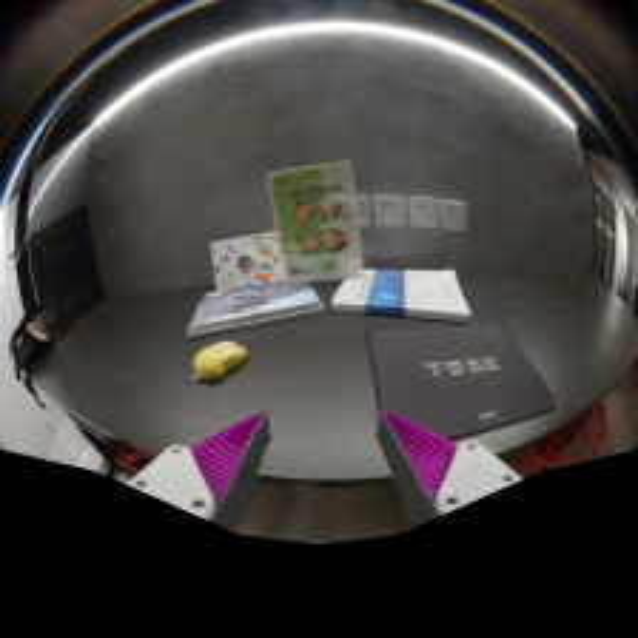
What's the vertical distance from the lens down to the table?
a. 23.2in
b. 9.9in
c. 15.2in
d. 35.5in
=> b.
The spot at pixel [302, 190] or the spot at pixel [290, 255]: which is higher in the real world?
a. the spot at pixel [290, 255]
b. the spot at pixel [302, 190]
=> b.
